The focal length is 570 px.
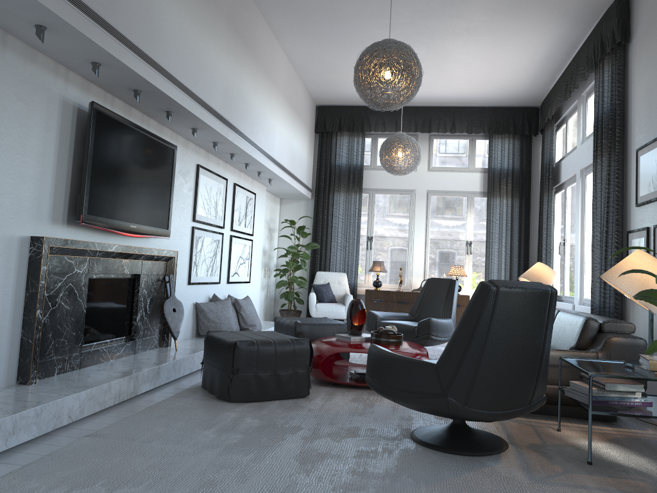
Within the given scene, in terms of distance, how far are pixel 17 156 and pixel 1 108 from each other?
0.25m

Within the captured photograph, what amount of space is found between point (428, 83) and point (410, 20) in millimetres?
1859

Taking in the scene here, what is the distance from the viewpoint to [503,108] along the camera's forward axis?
317 inches

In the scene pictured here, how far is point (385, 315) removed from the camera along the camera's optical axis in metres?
5.83

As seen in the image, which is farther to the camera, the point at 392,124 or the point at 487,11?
the point at 392,124

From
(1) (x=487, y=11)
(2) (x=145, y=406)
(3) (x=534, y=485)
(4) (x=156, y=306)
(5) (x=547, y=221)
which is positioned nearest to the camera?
(3) (x=534, y=485)

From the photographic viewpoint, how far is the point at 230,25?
186 inches

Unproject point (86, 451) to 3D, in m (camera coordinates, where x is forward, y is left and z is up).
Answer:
(2.40, 1.02, -0.96)

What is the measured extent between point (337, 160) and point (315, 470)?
252 inches

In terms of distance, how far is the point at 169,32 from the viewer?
11.9ft

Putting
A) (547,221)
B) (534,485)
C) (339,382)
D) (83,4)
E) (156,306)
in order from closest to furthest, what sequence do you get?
1. (534,485)
2. (83,4)
3. (339,382)
4. (156,306)
5. (547,221)

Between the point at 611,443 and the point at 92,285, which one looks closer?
the point at 611,443

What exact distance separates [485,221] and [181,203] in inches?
189

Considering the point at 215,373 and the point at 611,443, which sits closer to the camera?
the point at 611,443

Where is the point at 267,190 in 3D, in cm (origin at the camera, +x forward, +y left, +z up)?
(785, 84, 45)

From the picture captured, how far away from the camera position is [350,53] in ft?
21.3

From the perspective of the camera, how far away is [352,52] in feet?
21.1

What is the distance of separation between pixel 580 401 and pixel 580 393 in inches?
1.4

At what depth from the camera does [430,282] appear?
19.9ft

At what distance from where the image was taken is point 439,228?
8226mm

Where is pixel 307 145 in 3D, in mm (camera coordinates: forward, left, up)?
(8028, 303, 1105)

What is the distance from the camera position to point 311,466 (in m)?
2.36

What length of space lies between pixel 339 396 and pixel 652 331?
188cm
